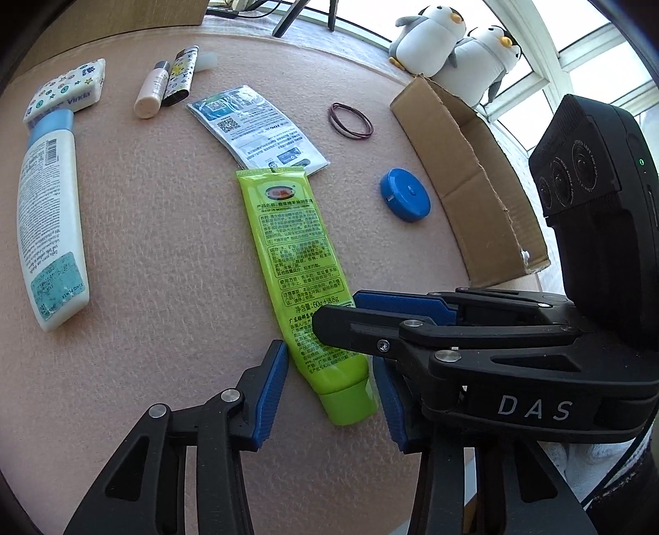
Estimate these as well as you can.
[request] I'm trying to tell which is farther from the camera, the surface at (x=211, y=269) or the surface at (x=348, y=230). Format: JSON
[reply] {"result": "surface at (x=348, y=230)"}
[request] The surface at (x=254, y=491) is how far from the camera in cm? Format: JSON
[reply] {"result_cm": 9.3}
[request] The surface at (x=275, y=282) or the surface at (x=429, y=283), which one's closer? Format: JSON
[reply] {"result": "surface at (x=275, y=282)"}
